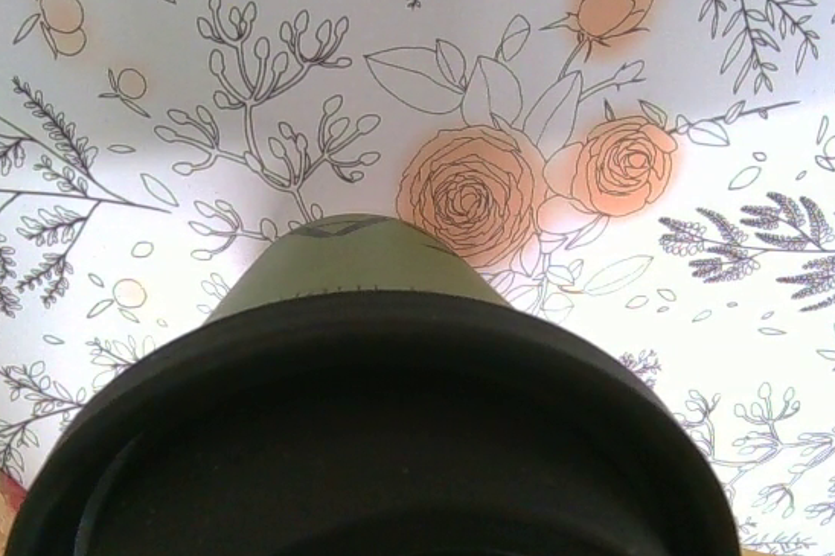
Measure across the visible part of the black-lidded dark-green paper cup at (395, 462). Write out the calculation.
Physical span: about 7.7 cm
Edges: (46, 462), (707, 462)
Apparent span = 707 - 46 = 661 px
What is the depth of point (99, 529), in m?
0.070
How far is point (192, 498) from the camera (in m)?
0.061
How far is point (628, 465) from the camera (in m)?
0.071
